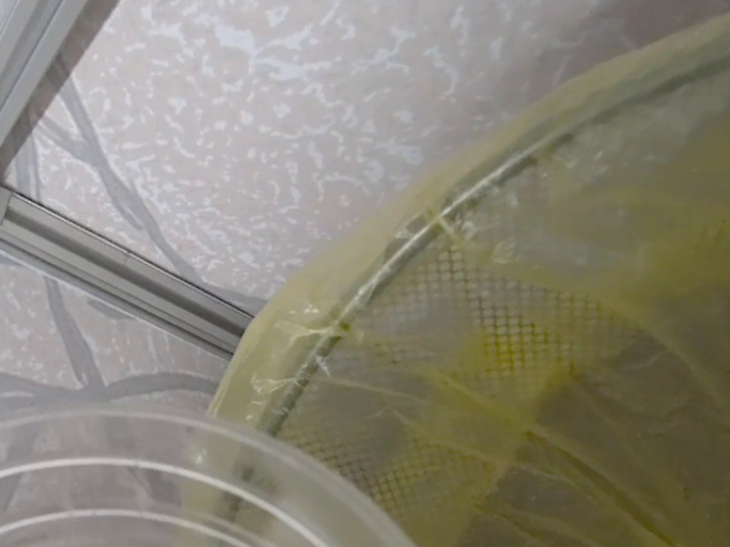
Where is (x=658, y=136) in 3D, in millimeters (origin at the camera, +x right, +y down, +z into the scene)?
(58, -25, 200)

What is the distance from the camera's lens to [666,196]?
0.208 meters

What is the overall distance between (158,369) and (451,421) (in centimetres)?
37.8

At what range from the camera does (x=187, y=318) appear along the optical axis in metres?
0.592

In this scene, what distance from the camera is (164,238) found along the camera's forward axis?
0.547 metres

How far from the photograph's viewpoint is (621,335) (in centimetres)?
24.6

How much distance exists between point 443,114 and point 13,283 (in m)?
0.313

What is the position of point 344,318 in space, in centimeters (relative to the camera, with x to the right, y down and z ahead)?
(-0.7, 1.3, 23.5)

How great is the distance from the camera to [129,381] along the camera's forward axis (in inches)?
22.18

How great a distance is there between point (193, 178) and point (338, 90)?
11.5cm

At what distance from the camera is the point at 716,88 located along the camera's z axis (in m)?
0.190

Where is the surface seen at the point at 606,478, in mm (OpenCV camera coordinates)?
(76, 67, 285)

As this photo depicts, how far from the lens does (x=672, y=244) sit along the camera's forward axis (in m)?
0.218

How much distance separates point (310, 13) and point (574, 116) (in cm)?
22.0

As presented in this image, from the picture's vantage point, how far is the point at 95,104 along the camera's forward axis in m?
0.438

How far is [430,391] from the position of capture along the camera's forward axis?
0.827ft

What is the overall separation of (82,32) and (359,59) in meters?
0.148

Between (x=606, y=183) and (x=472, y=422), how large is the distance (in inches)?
3.39
